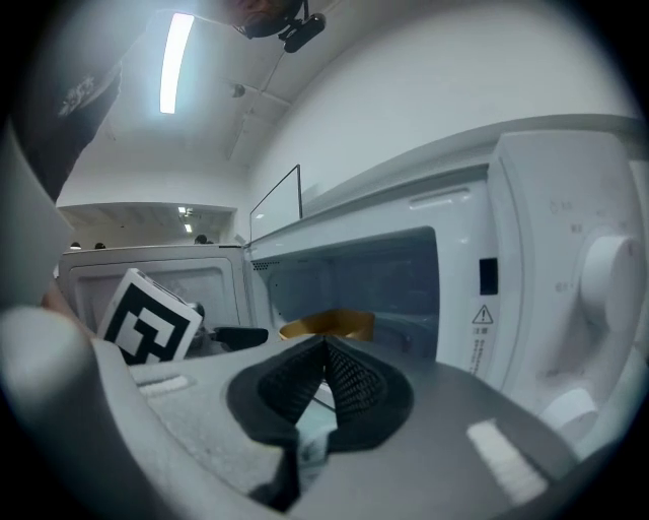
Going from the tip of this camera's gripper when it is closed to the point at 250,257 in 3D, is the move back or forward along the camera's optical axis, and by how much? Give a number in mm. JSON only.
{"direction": "forward", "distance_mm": 159}

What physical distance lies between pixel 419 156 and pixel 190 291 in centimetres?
106.0

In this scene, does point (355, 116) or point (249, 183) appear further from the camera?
point (249, 183)

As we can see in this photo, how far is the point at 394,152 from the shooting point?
0.694 m

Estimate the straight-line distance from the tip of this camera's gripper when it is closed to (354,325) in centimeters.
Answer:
22.7

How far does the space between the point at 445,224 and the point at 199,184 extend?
3.254 meters

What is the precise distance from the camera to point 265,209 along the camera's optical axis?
4.978 ft

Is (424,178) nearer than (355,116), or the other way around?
(424,178)

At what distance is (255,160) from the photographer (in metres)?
2.299

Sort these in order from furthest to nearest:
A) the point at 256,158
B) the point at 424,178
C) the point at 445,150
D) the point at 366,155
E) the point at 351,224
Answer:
the point at 256,158 > the point at 366,155 > the point at 445,150 > the point at 351,224 > the point at 424,178

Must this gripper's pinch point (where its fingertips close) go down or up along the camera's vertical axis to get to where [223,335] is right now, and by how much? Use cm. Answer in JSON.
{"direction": "down", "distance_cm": 5.3}

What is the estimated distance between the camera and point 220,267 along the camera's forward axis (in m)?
0.238

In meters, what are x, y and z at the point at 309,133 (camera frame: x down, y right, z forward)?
(-1.181, -0.149, 1.213)

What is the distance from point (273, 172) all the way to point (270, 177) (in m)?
0.098

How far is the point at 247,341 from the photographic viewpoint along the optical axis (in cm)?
20.0

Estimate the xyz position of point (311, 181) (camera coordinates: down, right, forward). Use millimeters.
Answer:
(-648, -116, 1207)

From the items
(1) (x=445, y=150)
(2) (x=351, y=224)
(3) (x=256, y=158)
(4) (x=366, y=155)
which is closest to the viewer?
(2) (x=351, y=224)

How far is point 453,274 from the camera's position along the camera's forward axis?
0.266ft

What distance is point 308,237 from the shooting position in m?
0.164

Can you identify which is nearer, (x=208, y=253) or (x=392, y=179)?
(x=208, y=253)

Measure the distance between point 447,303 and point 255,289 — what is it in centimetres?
29.0

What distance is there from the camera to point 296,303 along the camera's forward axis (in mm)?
372

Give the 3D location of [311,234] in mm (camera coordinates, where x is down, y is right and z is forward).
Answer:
(-26, -15, 161)

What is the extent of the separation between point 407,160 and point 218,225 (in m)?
6.313

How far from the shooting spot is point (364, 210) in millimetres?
120

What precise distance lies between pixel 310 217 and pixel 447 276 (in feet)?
0.436

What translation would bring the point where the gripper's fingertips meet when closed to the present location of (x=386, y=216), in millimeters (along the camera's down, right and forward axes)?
(-84, 53, 2)
